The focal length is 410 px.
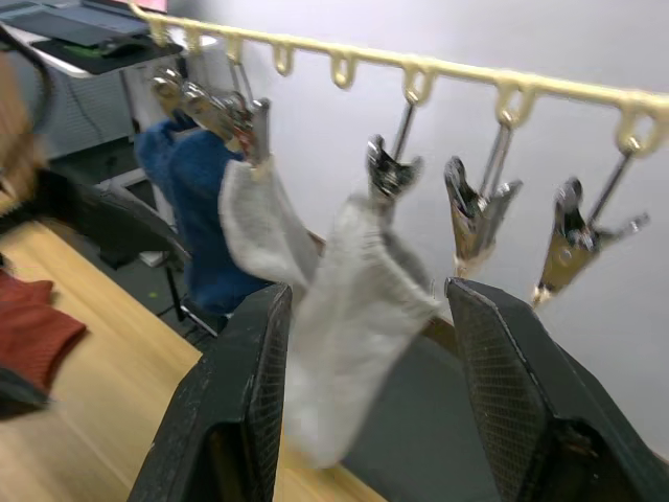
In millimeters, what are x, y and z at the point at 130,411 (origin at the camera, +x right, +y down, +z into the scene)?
(-163, 126, 315)

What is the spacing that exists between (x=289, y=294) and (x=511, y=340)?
0.051 m

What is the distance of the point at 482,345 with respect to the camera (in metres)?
0.081

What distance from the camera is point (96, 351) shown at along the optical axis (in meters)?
0.349

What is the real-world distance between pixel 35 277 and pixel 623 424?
48.2cm

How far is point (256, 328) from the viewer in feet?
0.247

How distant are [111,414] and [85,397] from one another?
0.090ft

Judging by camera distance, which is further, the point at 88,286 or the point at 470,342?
the point at 88,286

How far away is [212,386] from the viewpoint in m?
0.064

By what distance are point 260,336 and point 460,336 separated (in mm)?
47

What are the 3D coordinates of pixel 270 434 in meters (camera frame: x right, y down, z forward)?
(-0.012, 0.033, 0.072)

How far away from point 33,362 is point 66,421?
0.068 metres

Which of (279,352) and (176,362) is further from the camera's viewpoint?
(176,362)

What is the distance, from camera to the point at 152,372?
1.124 feet

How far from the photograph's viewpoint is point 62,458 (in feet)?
0.937

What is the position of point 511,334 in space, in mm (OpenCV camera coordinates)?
(30, 14, 71)

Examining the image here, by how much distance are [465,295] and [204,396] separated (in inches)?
2.31

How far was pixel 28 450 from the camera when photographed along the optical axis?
0.939 feet

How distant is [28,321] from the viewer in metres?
0.359

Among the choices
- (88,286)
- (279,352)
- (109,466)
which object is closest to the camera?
(279,352)

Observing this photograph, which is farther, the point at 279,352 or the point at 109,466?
the point at 109,466

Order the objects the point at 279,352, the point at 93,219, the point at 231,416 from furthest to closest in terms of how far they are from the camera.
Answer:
the point at 93,219 → the point at 279,352 → the point at 231,416

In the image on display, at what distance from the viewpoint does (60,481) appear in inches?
10.86
